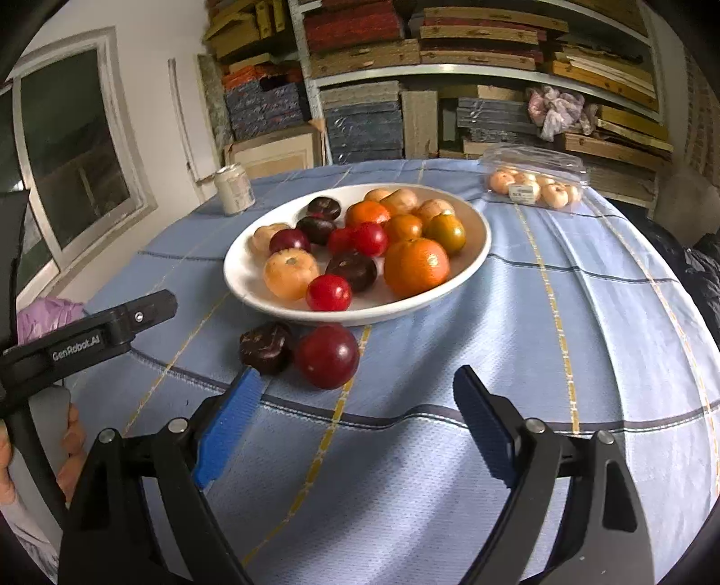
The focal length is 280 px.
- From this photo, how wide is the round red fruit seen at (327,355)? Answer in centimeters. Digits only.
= 3.8
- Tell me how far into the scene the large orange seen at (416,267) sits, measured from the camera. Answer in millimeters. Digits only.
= 184
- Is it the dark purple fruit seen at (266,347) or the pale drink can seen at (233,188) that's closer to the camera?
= dark purple fruit
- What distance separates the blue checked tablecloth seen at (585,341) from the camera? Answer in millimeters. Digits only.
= 155
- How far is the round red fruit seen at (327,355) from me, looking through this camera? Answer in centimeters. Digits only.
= 15.3
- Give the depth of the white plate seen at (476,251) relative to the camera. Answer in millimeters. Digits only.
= 209
